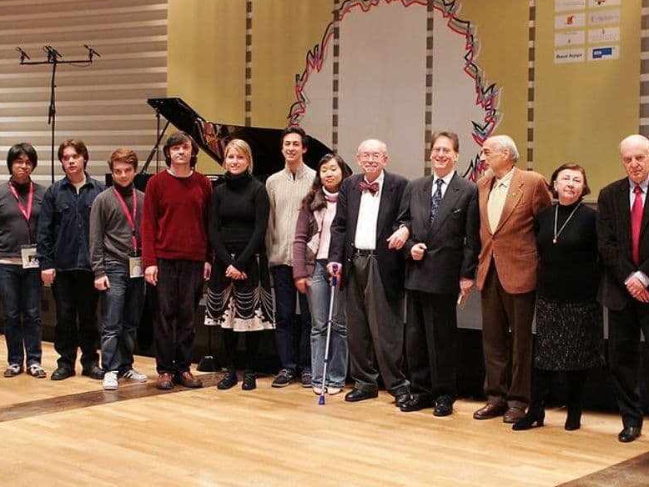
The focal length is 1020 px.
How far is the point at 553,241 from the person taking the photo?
5.07 metres

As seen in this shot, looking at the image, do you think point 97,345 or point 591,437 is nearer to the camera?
point 591,437

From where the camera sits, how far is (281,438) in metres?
5.10

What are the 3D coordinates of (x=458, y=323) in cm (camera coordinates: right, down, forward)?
(85, 51, 645)

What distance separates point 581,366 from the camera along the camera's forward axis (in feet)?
16.7

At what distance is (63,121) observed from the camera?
37.1 feet

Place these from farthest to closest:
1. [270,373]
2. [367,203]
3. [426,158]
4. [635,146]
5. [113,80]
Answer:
1. [113,80]
2. [426,158]
3. [270,373]
4. [367,203]
5. [635,146]

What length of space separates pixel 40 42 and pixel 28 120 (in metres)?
0.87

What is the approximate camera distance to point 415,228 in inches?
223

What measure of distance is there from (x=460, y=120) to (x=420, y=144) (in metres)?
0.48

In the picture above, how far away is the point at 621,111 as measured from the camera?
8.03m

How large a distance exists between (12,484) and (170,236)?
87.5 inches

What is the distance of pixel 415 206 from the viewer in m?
5.70

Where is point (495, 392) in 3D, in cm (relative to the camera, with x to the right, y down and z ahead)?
(93, 81, 555)

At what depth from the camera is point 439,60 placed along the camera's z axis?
9.16 meters

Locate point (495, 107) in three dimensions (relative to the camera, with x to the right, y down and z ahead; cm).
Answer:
(147, -117, 876)

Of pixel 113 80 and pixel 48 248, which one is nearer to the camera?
pixel 48 248

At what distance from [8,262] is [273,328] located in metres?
1.76

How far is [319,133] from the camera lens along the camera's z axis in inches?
391

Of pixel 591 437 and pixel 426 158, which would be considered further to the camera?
pixel 426 158

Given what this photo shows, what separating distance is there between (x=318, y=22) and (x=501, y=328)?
5.28m

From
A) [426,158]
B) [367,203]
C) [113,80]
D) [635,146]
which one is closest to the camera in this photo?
[635,146]

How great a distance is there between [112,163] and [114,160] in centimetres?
7
